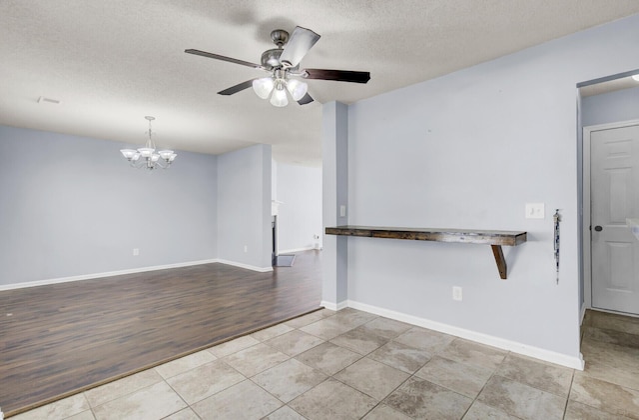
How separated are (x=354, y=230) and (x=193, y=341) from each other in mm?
1769

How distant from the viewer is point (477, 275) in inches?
105

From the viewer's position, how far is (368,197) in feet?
11.3

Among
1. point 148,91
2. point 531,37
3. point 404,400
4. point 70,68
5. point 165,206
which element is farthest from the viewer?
point 165,206

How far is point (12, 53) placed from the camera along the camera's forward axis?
2.39m

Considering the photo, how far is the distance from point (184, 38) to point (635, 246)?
468 cm

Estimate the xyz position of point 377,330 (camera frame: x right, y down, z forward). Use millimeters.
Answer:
(552, 1137, 2924)

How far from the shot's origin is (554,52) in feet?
7.52

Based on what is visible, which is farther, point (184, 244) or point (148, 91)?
point (184, 244)

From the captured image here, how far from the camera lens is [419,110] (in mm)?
3047

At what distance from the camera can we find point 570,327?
223 cm

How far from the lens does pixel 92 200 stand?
17.0 feet

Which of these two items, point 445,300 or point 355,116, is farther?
point 355,116

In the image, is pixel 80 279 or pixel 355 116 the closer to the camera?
pixel 355 116

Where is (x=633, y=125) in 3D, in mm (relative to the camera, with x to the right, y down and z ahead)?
(3198, -859, 3150)

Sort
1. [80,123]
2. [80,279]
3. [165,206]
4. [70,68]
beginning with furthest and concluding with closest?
[165,206]
[80,279]
[80,123]
[70,68]

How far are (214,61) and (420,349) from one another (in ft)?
9.55

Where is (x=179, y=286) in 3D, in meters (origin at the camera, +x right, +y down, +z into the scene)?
(-2.13, 1.16, 4.69)

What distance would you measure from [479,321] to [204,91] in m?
3.40

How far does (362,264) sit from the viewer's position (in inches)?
137

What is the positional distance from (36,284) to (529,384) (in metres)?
6.27

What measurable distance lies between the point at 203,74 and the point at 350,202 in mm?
1989

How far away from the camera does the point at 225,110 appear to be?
12.4ft
